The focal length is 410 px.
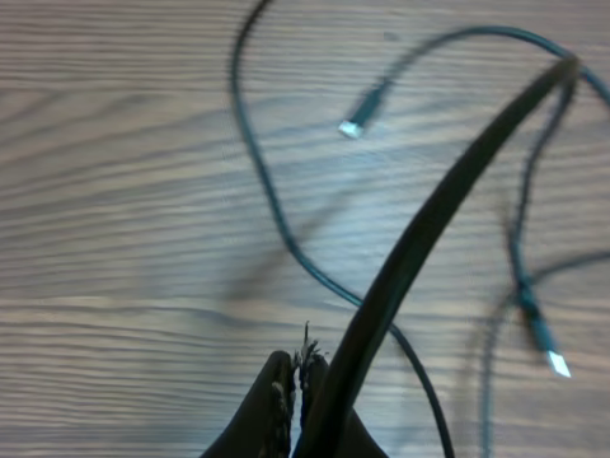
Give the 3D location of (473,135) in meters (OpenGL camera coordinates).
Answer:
(0.101, 0.056, -0.248)

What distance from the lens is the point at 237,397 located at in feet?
0.777

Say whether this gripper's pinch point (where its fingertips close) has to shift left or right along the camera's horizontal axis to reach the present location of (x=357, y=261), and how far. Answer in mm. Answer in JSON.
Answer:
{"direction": "right", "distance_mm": 32}

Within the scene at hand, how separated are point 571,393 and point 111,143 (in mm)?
310

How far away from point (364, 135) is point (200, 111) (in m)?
0.098

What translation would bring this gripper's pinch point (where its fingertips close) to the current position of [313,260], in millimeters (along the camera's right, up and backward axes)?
(6, 16, -147)

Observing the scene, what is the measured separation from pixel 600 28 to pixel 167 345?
325mm

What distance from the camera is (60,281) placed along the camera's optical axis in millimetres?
236

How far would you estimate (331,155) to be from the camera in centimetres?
24.5

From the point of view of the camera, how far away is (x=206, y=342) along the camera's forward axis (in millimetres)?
238

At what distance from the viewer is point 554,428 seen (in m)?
0.242

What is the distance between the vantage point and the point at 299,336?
0.240 meters

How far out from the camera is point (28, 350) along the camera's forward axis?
23.4cm

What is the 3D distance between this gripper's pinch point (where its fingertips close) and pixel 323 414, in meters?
0.030

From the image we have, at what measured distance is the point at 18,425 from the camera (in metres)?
0.232

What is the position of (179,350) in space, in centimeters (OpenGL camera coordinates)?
(-7.2, -7.0, -23.7)

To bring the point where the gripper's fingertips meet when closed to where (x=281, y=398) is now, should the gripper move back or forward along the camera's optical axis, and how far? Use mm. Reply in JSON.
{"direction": "back", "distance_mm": 24}

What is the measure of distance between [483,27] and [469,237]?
0.129 m

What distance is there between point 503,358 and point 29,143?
1.005 ft

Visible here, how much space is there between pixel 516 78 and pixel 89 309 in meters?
0.289

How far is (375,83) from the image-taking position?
0.813 feet

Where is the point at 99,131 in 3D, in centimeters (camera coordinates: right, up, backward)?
(-12.1, 5.7, -24.1)
